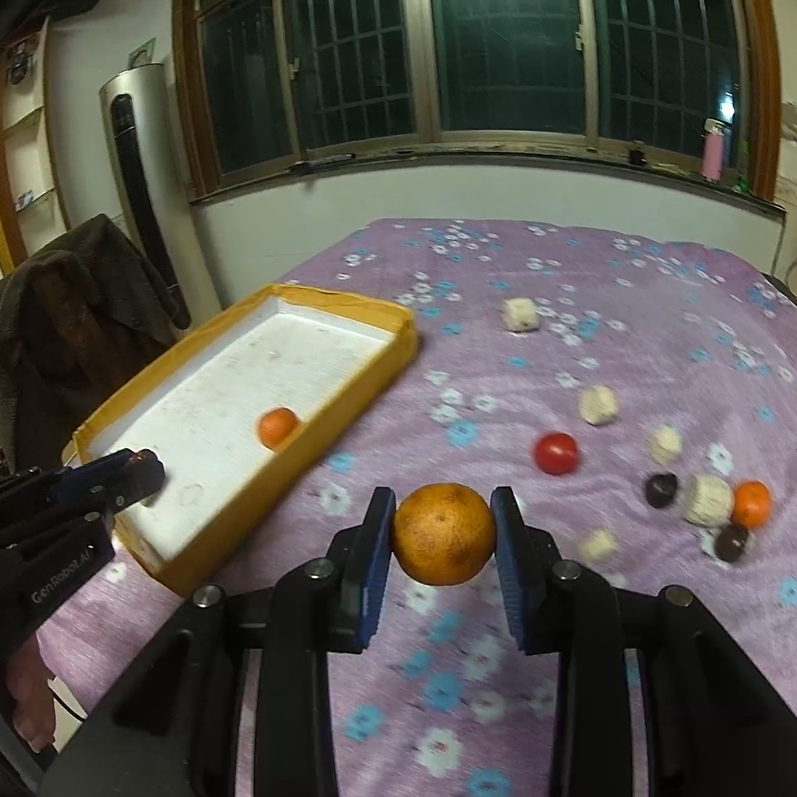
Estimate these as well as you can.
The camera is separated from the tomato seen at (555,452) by 23.3 cm.
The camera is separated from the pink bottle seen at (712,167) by 81.5 cm.
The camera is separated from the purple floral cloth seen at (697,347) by 31.8 cm.
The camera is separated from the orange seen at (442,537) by 9.5 cm.
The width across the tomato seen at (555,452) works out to 3.0 cm.
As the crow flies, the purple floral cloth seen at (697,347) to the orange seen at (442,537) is 35.7 cm.
